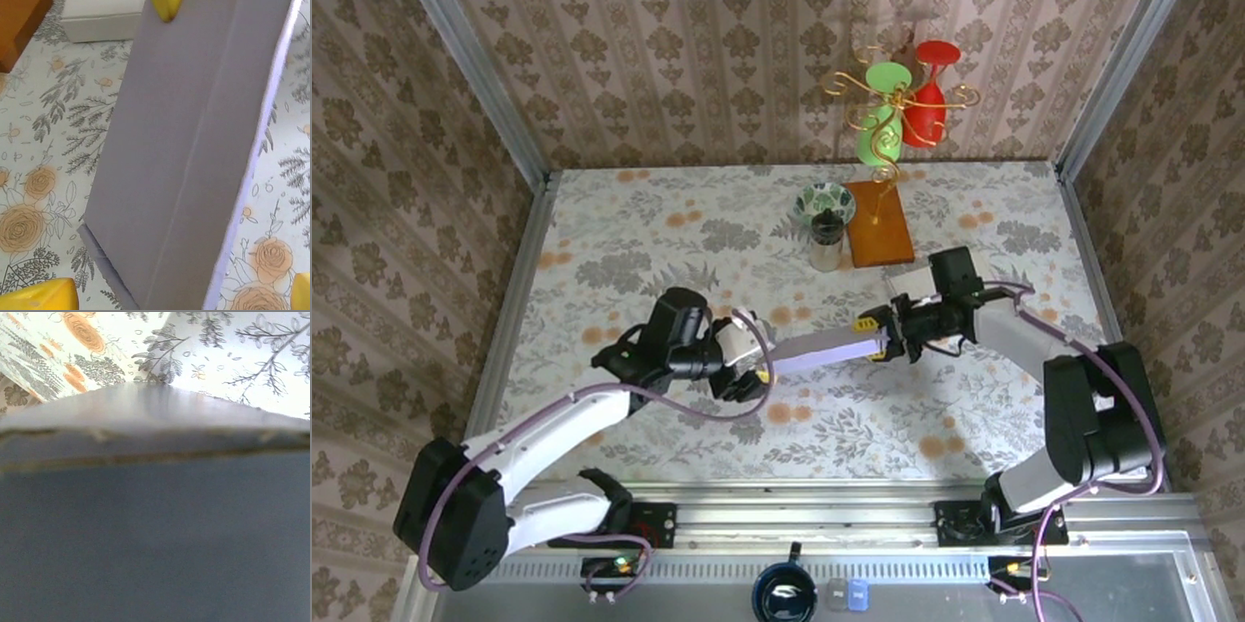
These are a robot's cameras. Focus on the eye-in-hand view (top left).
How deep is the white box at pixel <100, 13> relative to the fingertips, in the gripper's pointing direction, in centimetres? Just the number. 29
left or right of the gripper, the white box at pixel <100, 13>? left
